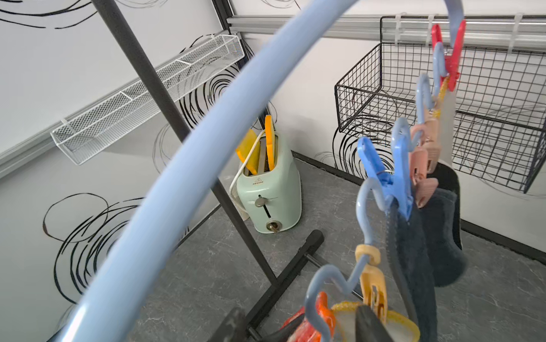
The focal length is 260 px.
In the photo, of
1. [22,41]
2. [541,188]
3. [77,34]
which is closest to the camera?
[541,188]

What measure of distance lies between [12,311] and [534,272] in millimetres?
1094

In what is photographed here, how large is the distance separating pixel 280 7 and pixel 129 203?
23.93 inches

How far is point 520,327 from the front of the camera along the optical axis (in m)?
0.40

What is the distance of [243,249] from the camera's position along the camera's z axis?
70.5 cm

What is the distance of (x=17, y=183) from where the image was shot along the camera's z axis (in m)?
0.58

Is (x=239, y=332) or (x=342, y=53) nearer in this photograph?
(x=239, y=332)

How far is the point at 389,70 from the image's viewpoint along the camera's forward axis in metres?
0.47

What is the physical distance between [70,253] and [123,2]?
0.56 meters

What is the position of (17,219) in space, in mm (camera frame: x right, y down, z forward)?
(-524, 93, 601)

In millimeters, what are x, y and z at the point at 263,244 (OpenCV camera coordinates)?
(-22, 180, 697)

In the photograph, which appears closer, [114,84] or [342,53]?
[342,53]

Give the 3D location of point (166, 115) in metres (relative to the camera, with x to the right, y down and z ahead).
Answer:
(-0.115, -0.058, 0.299)

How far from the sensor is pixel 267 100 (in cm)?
6.1

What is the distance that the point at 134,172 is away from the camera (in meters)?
0.72

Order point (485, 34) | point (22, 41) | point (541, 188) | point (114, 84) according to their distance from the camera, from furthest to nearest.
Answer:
point (114, 84) > point (22, 41) > point (541, 188) > point (485, 34)

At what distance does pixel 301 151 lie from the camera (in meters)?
0.92

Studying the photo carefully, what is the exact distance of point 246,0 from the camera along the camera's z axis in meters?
0.67

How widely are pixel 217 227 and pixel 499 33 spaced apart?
2.446 feet

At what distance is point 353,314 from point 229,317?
6.8cm

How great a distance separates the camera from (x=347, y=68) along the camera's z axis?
0.58 metres

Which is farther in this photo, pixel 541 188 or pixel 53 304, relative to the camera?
pixel 53 304

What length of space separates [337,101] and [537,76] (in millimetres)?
279
